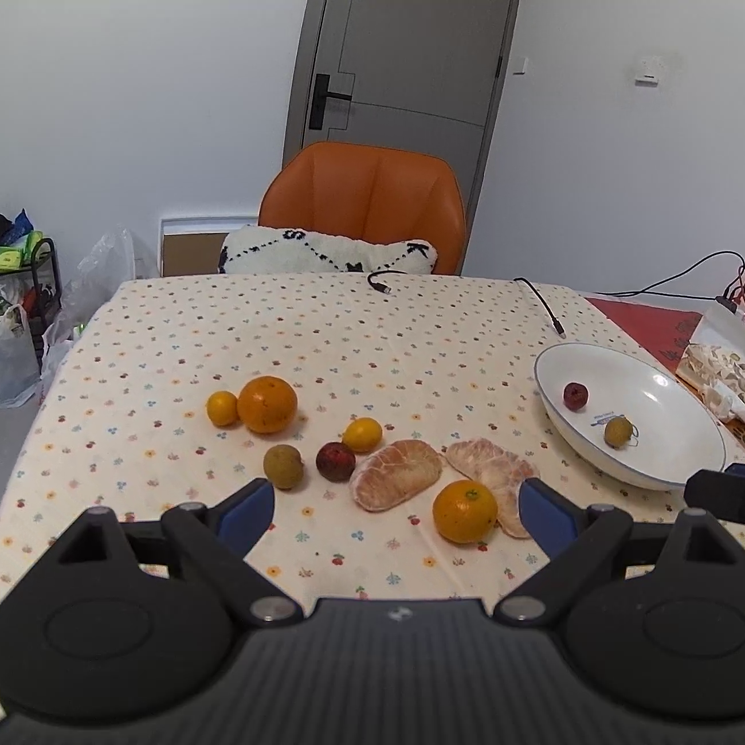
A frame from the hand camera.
> Which is farther away in this picture, the dark red fruit at pixel (336, 462) or the orange chair at pixel (364, 201)?
orange chair
> Need the farther of the brown-green fruit at pixel (283, 466) and the white plate at pixel (685, 453) from the camera.
white plate
> Before I do anything, I need to know how wide the dark red fruit at pixel (336, 462) is. Use m. Digits only.
0.026
